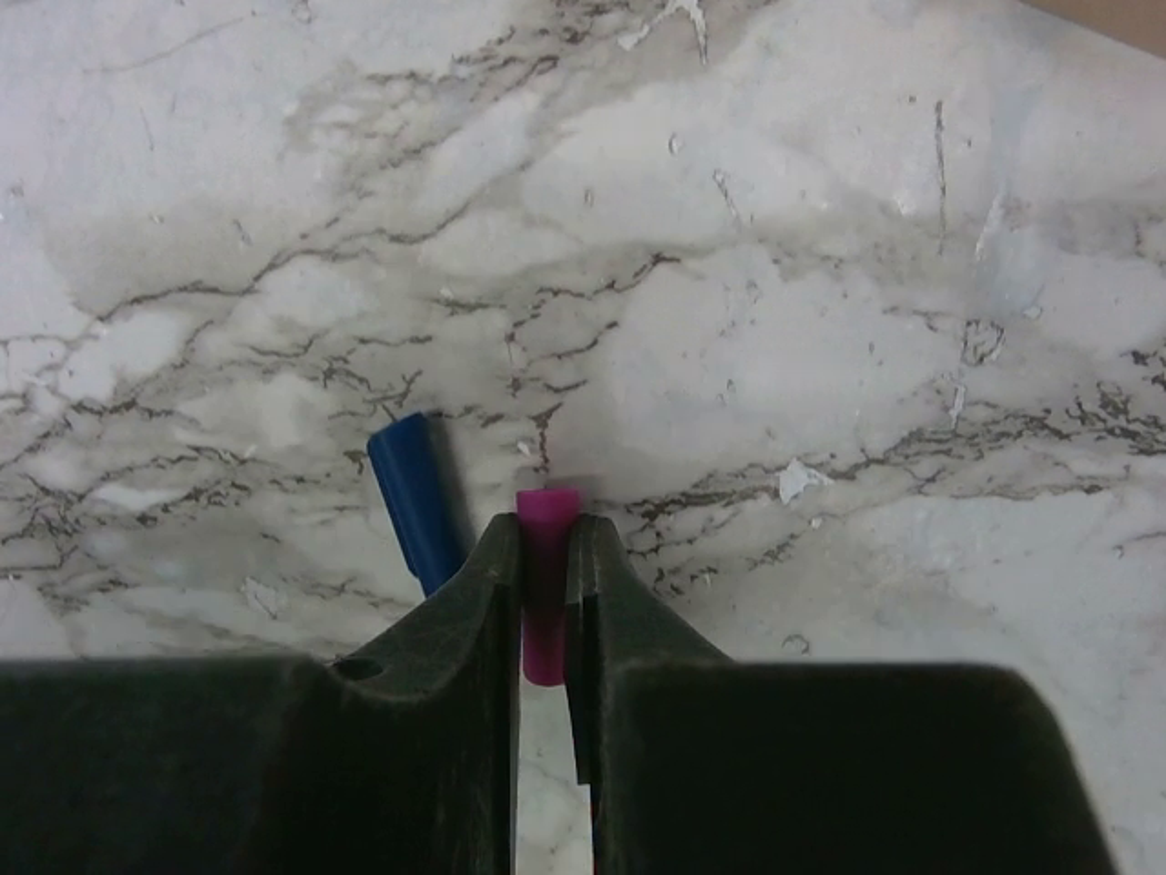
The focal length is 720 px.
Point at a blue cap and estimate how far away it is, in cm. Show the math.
Location: (403, 460)
Edge pixels: (391, 515), (443, 497)
Size in the image = sqrt((443 - 391)^2 + (515 - 497)^2) = 55 px
True size ≈ 1.1 cm
Distance = focal length * true size / size in the image = 720 * 1.1 / 55 = 14.4 cm
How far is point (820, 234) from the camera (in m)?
0.134
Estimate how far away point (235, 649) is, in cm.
17.0
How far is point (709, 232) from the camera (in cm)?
13.6
